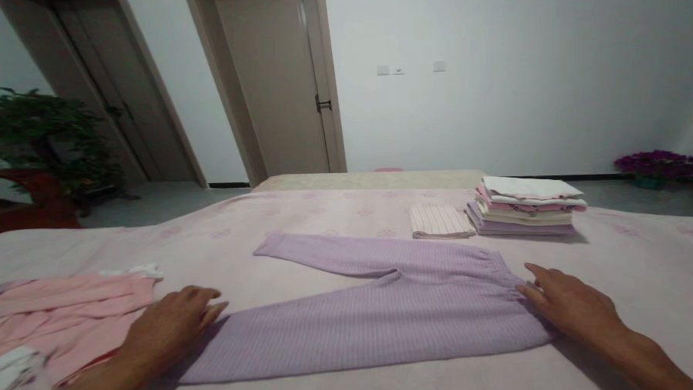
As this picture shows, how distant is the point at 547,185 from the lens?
0.508 m

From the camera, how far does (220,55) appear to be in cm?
175.3

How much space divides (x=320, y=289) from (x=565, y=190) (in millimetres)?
583

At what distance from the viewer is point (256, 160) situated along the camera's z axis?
7.566 feet

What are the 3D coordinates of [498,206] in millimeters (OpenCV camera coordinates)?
(345, 36, 509)

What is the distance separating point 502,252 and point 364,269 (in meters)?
0.299

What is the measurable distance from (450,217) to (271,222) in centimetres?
51.2

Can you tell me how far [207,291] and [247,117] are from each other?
2.084 m

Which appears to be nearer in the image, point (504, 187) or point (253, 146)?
point (504, 187)

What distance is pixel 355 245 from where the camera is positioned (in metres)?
0.590

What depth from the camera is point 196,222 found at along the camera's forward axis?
0.803 meters

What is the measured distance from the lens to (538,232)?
1.761ft

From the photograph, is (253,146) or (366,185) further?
(253,146)

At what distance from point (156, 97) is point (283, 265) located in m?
2.415

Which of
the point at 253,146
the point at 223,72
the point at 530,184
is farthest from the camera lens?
the point at 253,146

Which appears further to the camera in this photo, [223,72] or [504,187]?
[223,72]

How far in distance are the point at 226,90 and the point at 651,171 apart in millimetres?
3451

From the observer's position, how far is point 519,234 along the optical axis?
0.552 metres

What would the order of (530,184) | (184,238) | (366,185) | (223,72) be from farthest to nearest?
(223,72) > (366,185) > (184,238) > (530,184)

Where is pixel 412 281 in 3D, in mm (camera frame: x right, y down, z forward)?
(122, 209, 448)

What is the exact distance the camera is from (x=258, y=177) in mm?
2428

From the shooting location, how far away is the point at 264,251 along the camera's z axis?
2.026ft

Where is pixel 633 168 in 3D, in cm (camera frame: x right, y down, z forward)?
(233.2, -27.3, 163.4)
